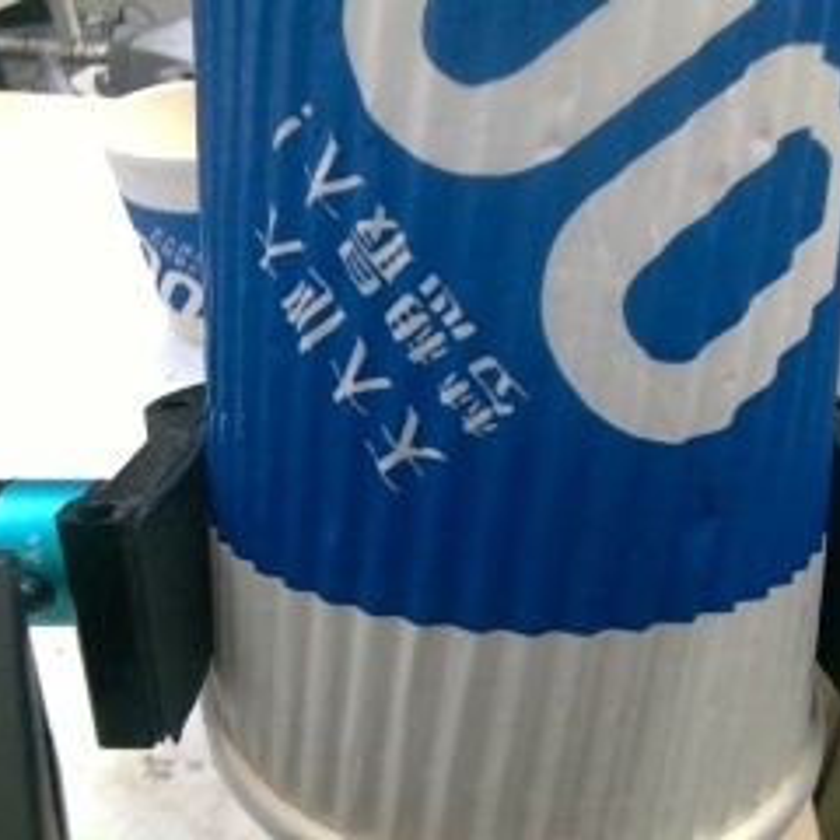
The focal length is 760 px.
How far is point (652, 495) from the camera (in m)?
0.061
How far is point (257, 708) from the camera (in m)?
0.075
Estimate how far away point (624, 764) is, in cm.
6.5
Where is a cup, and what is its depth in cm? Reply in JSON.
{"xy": [526, 435], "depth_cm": 5.9}
